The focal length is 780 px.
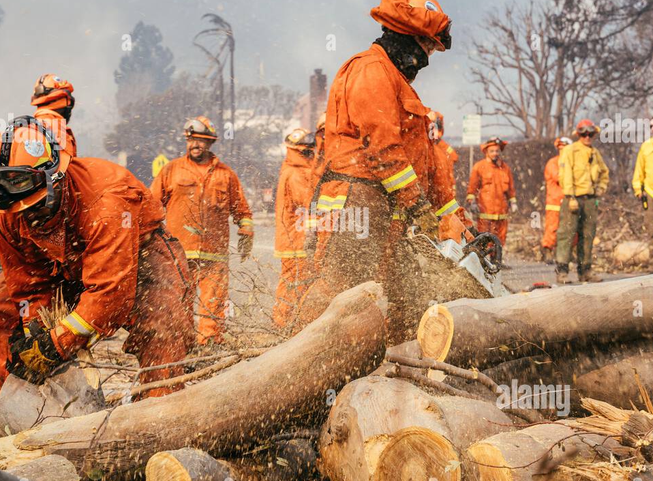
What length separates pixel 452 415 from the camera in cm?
292

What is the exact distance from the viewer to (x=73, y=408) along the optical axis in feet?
11.3

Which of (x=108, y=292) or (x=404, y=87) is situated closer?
(x=108, y=292)

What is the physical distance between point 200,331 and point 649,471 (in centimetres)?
460

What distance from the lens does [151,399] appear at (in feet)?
9.94

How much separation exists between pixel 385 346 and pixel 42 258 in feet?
5.52

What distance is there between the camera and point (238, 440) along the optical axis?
3020mm

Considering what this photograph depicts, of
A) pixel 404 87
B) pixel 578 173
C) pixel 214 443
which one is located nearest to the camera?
pixel 214 443

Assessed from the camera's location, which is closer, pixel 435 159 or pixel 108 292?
pixel 108 292

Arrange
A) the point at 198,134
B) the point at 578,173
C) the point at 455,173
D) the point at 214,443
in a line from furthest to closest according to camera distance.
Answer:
the point at 455,173 → the point at 578,173 → the point at 198,134 → the point at 214,443

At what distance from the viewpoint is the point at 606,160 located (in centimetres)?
1661

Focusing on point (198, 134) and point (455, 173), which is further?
point (455, 173)

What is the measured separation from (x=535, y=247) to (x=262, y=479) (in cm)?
1256

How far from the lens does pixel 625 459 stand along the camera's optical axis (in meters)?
2.63

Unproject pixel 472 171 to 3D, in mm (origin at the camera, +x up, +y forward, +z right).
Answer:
(922, 10502, 1949)

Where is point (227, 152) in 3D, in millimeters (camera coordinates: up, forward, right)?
(2904, 25977, -3275)

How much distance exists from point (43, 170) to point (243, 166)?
21589mm

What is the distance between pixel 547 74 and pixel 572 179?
43.0ft

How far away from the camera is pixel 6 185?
10.6 feet

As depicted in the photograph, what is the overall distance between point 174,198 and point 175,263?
3283 millimetres

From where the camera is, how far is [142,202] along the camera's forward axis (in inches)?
152

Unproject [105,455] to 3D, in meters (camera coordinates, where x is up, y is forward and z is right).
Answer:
(-0.78, 2.85, -0.80)

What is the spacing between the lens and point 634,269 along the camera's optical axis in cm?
1237
